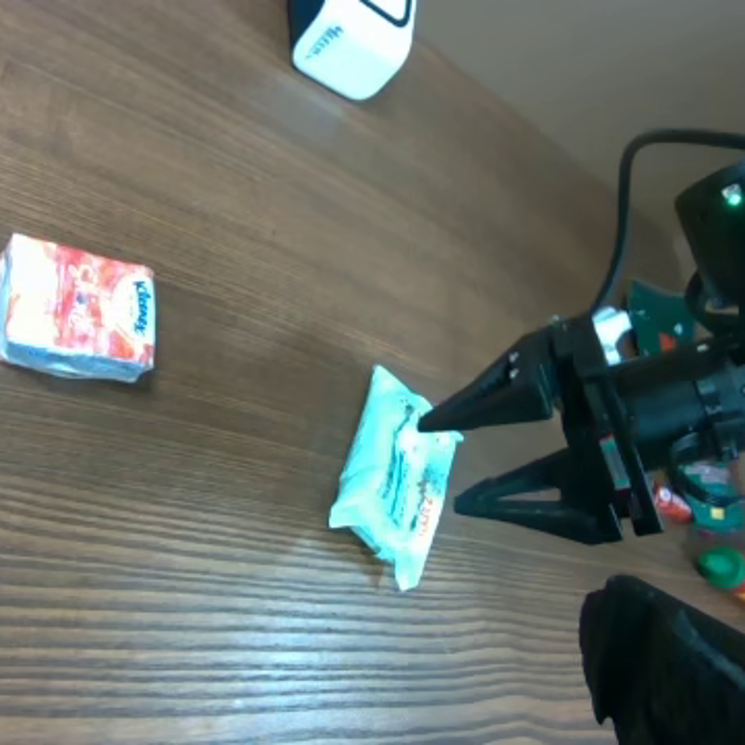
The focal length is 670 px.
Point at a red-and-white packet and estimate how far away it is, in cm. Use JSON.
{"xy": [75, 299], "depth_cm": 30.7}
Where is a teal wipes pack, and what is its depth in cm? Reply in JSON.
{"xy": [388, 505], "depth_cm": 40.4}
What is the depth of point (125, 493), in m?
0.322
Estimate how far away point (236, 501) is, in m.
0.361
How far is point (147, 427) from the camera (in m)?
0.342
